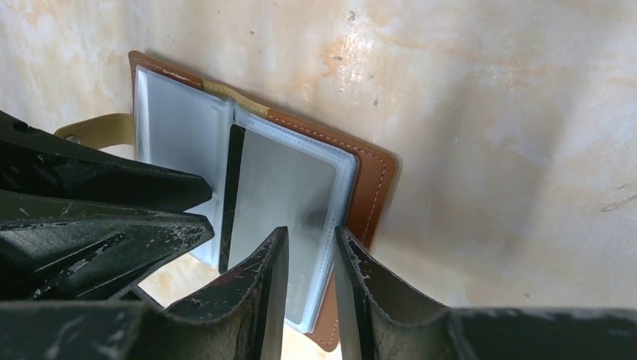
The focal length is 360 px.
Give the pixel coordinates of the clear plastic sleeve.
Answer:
[335, 177]

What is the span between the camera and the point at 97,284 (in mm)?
157

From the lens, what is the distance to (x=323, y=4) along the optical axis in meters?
0.130

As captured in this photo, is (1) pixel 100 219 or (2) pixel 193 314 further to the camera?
(1) pixel 100 219

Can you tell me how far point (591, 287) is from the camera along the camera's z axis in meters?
0.106

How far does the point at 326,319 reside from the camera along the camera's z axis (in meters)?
0.170

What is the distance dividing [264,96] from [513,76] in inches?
3.80

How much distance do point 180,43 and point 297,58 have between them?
74mm

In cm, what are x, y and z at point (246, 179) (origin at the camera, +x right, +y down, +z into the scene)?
(-3.3, 0.0, 16.9)

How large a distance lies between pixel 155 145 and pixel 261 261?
133 millimetres

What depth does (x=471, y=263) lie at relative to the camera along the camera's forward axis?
125mm

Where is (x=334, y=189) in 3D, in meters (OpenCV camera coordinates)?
(0.006, 0.004, 0.144)

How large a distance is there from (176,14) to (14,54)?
22.5 centimetres

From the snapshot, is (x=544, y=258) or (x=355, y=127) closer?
(x=544, y=258)

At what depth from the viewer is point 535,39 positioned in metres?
0.097

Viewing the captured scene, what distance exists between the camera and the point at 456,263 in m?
0.128

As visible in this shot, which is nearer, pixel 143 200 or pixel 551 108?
pixel 551 108

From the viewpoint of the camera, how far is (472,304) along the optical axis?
5.09 inches
